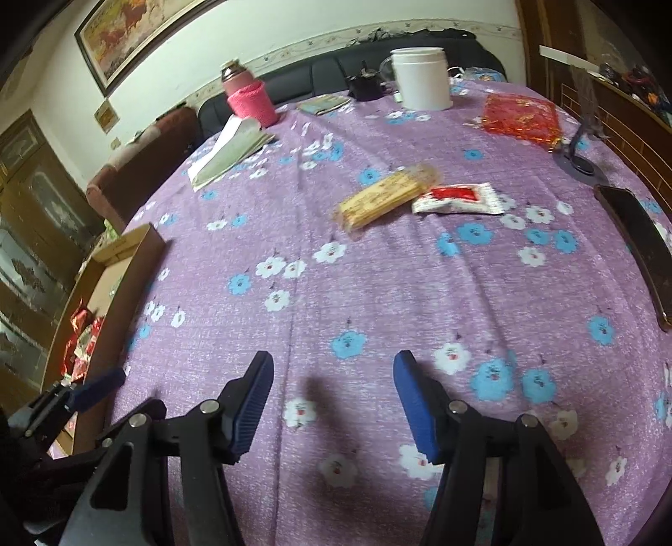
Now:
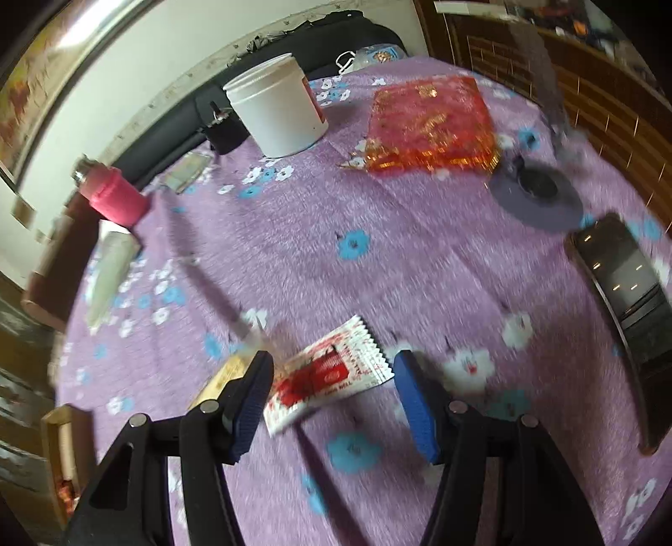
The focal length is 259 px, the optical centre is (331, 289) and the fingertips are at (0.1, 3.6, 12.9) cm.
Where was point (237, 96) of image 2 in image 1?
[402, 59]
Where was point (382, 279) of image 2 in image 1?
[490, 169]
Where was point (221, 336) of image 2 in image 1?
[380, 169]
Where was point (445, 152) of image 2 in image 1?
[529, 132]
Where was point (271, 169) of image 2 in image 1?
[411, 114]
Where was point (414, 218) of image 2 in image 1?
[508, 154]
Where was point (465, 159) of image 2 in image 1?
[540, 138]
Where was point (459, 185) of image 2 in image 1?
[535, 150]
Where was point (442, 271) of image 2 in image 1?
[523, 175]
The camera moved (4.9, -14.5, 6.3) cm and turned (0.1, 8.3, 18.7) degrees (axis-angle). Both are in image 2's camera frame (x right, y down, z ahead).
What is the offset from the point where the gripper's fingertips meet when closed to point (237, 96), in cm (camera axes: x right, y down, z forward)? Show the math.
Match in image 1: (402, 59)
Lens distortion: too large to triangulate
Depth: about 18.8 cm
Right of the camera: about -9.2 cm
Down from the camera: about -18.9 cm
From the fingertips = (right, down, depth) - fingertips = (-9.2, -18.9, 18.8) - (0.1, 3.6, 12.9) = (-9.3, -22.5, 5.9) cm
Would closing now pinch that exact spot? no
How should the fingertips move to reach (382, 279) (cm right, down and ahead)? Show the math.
Match in image 1: (490, 169)
Lens distortion: too large to triangulate
Depth: about 14.7 cm
Right of the camera = (x - centre x) * depth / focal length = (382 - 331) * 14.7 / 259 = 2.9 cm
Down from the camera = (y - centre y) * depth / focal length = (279 - 289) * 14.7 / 259 = -0.6 cm
From the fingertips = (right, down, depth) - fingertips = (2.9, -0.6, 14.7) - (0.1, 3.6, 12.9) = (2.8, -4.2, 1.8) cm
Would closing now pinch that exact spot? no
